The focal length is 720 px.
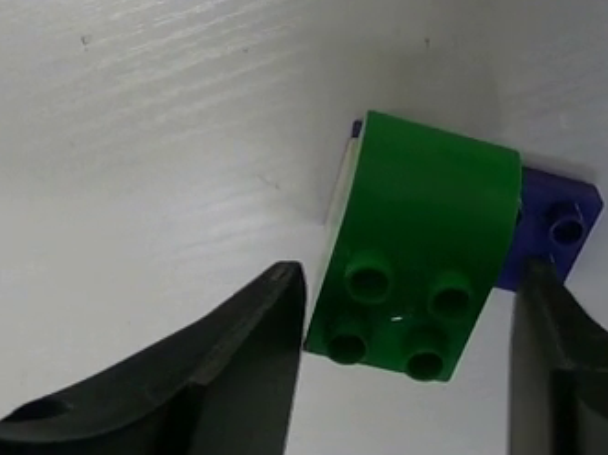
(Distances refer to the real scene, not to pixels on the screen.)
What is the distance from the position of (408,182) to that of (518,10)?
5.3 centimetres

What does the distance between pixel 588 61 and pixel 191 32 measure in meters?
0.09

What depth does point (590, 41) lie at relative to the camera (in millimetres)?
154

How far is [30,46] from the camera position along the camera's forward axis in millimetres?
171

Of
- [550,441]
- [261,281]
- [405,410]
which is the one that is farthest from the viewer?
[405,410]

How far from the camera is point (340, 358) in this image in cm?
14.4

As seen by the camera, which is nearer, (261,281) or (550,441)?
(550,441)

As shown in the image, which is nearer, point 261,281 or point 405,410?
point 261,281

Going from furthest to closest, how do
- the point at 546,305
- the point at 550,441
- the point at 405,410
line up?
the point at 405,410, the point at 546,305, the point at 550,441

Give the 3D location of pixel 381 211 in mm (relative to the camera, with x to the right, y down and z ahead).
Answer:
(14, -3, 131)

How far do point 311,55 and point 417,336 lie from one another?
6.8 cm

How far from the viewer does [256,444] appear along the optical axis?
117 mm

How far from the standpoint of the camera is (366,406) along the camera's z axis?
0.22 m

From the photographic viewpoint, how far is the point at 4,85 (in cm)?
17.7

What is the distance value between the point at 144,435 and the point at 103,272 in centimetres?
13.5

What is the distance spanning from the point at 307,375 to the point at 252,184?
6.5cm

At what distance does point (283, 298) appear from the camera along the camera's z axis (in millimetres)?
135

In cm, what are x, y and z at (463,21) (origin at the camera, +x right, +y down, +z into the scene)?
(3.5, -4.6, 15.5)

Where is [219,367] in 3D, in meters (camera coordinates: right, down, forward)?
(-0.011, 0.018, 0.097)

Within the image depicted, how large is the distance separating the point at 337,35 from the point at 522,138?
0.166 ft

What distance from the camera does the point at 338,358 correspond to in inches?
5.66

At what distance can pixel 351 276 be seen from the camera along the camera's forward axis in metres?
0.13

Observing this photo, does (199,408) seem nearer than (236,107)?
Yes
